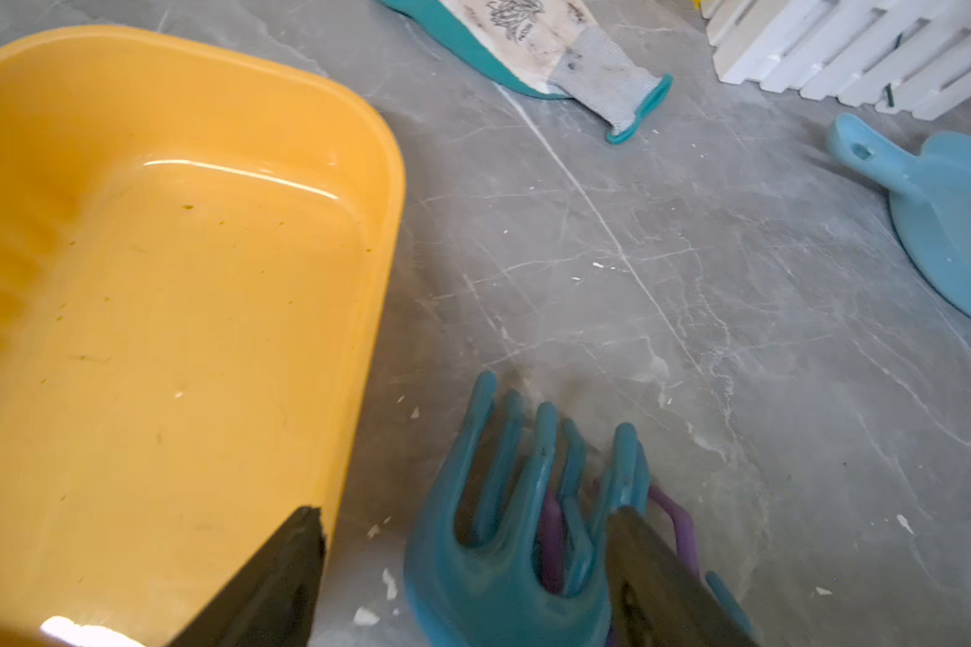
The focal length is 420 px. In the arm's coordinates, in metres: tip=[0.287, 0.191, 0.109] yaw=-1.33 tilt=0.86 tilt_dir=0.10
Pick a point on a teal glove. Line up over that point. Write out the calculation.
Teal glove: pixel (497, 4)
Where the gripper would land: (424, 503)
Gap right in the image: about 0.040 m
Gap up in the image: about 0.286 m
Image right, in the arm's axes = (cos(yaw), sin(yaw)) = (cos(-1.33), sin(-1.33)) = (0.238, -0.971)
Image up, in the arm's axes = (-sin(yaw), cos(yaw)) = (0.971, 0.238)
Move = gap right * image right + gap up * image up = 0.040 * (0.238, -0.971) + 0.286 * (0.971, 0.238) = (0.287, 0.029) m
New position = tip + move = (0.287, 0.191) + (0.287, 0.029) = (0.574, 0.220) m
Length of the move = sqrt(0.287^2 + 0.029^2) = 0.288 m
Lined up before moving (within 0.02 m)? 0.288 >= 0.02, so no
